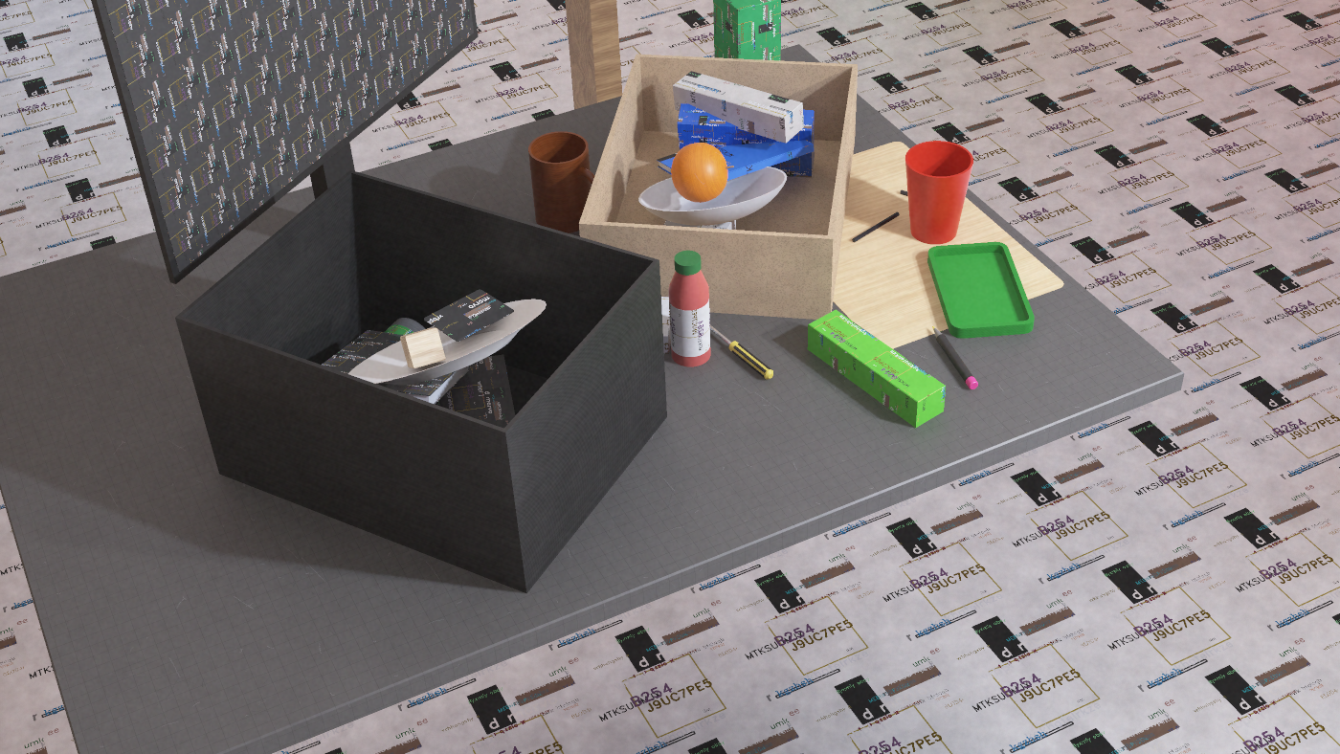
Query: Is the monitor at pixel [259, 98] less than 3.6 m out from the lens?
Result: yes
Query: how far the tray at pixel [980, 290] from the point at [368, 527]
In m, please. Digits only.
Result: 0.80
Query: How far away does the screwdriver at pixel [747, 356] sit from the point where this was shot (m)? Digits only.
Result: 1.99
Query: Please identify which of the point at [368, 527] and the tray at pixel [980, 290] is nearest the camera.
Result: point at [368, 527]
